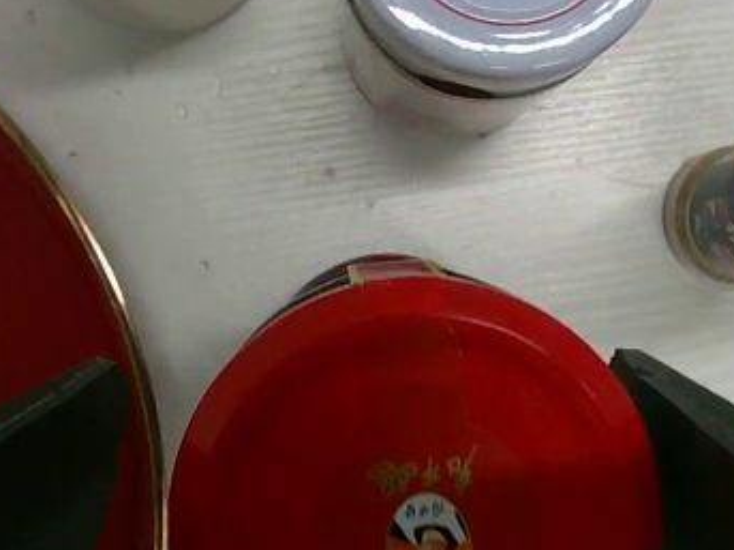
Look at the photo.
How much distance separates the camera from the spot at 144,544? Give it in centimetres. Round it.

23

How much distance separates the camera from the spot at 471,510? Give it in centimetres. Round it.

10

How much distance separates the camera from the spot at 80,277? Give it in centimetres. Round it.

23

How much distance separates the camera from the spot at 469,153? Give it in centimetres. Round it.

24

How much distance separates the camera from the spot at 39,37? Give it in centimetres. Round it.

24

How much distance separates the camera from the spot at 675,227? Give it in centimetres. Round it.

24

